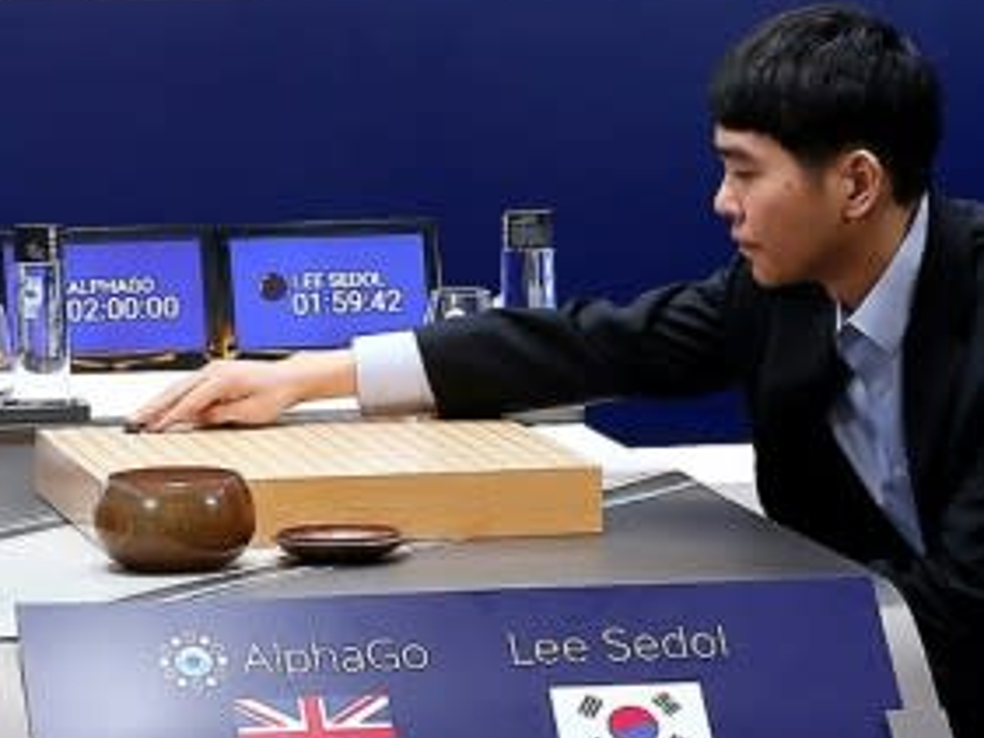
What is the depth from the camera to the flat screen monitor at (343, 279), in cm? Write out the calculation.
Edges: (224, 294), (437, 278)
Physical span across the line of sight ≈ 24.2 cm
Span in pixels = sqrt((437 - 224)^2 + (294 - 278)^2) = 214 px
Focal length ≈ 3640 px
Distance = focal length * physical span / span in pixels = 3640 * 24.2 / 214 = 411.6 cm
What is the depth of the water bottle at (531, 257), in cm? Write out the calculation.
Edges: (528, 207), (528, 308)
Physical span across the line of sight ≈ 11.6 cm
Span in pixels = 308 - 207 = 101 px
Distance = focal length * physical span / span in pixels = 3640 * 11.6 / 101 = 418.1 cm
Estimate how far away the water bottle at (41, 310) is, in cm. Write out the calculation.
Edges: (31, 224), (40, 377)
Physical span across the line of sight ≈ 17.0 cm
Span in pixels = sqrt((40 - 31)^2 + (377 - 224)^2) = 153 px
Distance = focal length * physical span / span in pixels = 3640 * 17.0 / 153 = 404.4 cm
